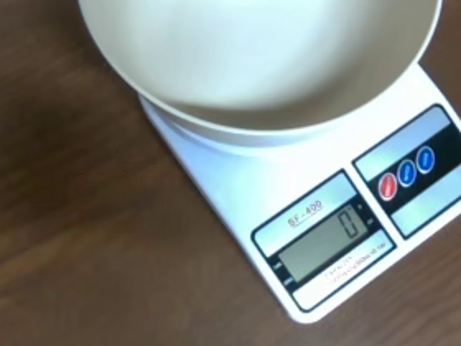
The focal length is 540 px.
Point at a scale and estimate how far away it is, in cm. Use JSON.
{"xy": [330, 203], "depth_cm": 30.6}
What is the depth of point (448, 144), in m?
0.319
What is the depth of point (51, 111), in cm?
32.7
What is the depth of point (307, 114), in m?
0.284
